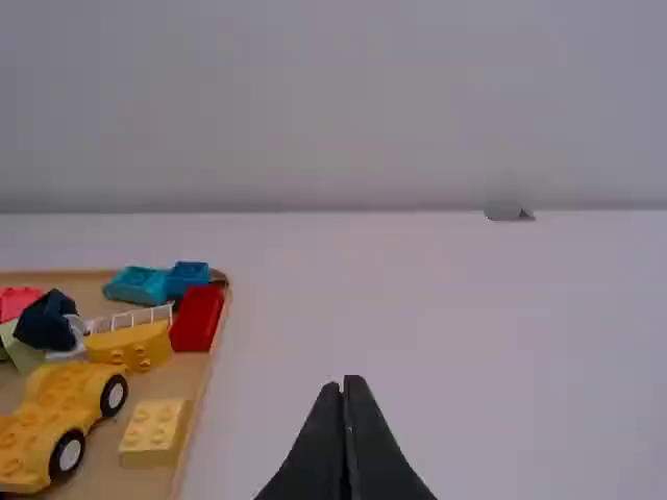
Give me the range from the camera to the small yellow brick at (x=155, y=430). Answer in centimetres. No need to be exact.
26 centimetres
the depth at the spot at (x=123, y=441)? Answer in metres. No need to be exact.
0.26 metres
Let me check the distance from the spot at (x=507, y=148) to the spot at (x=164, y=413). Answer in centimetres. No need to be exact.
52 centimetres
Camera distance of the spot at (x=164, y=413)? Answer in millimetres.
276 millimetres
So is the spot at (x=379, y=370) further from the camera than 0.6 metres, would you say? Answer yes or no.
no
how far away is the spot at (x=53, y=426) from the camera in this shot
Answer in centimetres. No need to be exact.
25 centimetres
